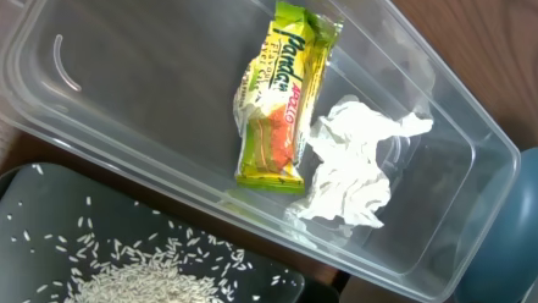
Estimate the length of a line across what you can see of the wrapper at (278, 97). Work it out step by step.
Actual size ≈ 5.1 cm
Endpoints: (238, 89), (314, 104)
Size in the image = sqrt((314 - 238)^2 + (104 - 89)^2) = 77 px
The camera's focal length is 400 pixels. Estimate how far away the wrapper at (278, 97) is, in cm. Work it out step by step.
Depth = focal length * actual size / size in the image = 400 * 5.1 / 77 = 26.5 cm
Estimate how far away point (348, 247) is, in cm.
36.9
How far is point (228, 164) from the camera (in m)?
0.292
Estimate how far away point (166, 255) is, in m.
0.290
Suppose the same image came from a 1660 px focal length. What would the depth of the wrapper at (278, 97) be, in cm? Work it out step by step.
Depth = focal length * actual size / size in the image = 1660 * 5.1 / 77 = 109.9 cm
